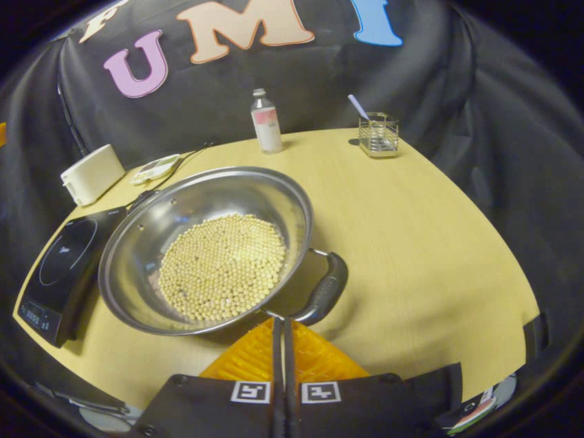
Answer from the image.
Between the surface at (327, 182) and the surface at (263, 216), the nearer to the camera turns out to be the surface at (263, 216).
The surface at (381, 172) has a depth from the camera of 42 cm.
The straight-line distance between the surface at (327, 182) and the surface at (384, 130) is 20 cm.
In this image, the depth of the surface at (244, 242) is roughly 30 cm.
